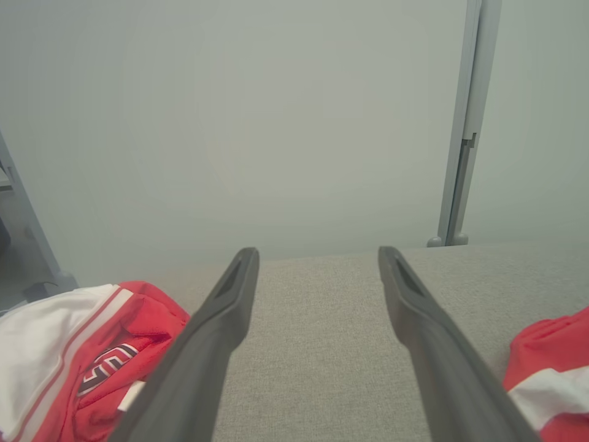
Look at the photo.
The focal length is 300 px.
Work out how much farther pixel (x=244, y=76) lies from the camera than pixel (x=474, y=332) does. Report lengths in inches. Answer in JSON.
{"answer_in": 13}
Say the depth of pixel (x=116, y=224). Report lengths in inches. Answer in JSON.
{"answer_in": 29}
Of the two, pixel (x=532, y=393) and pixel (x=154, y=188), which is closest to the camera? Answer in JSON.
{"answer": "pixel (x=532, y=393)"}
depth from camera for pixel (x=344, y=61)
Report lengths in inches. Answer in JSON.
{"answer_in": 24}
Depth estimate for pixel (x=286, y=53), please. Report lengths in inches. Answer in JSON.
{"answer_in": 24}
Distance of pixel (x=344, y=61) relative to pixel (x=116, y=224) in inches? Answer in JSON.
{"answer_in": 25}
